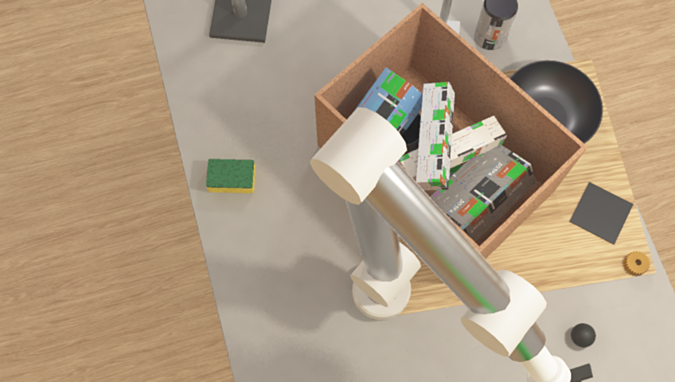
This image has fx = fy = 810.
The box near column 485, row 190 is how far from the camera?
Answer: 1.43 m
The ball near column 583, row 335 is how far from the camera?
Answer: 1.42 m
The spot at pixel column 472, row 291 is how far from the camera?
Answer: 1.05 m
